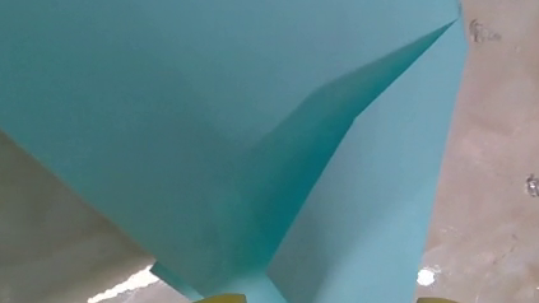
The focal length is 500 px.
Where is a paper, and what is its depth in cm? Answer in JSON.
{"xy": [176, 8], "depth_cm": 10.0}
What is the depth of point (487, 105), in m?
0.146
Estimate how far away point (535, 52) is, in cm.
15.0
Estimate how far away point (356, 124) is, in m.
0.123
